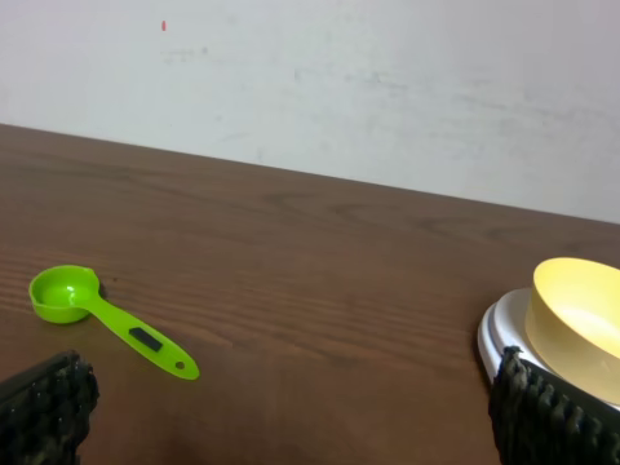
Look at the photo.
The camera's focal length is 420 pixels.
The pale wall at pixel [399, 78] has a depth from the camera of 0.55 m.
The distance between the lens and the white scale at pixel [499, 332] is 0.33 m.
The camera's distance to pixel [421, 252] is greater than its distance to the pale yellow bowl at pixel [611, 328] by 0.14 m.
In this image, the depth of the green measuring scoop at pixel [109, 318] is roughly 0.29 m.
Pixel [357, 40] lies at roughly 0.53 m from the camera.
The estimated distance from the pale wall at pixel [399, 78] to the green measuring scoop at pixel [109, 318] is 0.45 m.
